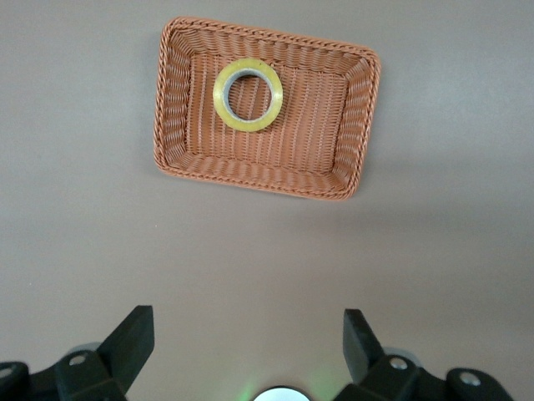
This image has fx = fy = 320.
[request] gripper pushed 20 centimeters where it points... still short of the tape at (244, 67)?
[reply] Yes
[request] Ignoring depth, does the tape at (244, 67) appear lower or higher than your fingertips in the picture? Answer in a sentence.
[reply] The tape at (244, 67) is higher in the picture.
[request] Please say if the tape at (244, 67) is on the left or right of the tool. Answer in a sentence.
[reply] In the photo, the tape at (244, 67) is found to the left of the gripper.
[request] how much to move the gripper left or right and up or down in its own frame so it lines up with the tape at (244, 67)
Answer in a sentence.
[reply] To center the tape at (244, 67) on the tool axis, the gripper moves 3.0 centimeters to the left and 24.5 centimeters up.
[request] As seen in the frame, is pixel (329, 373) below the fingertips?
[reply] Yes.
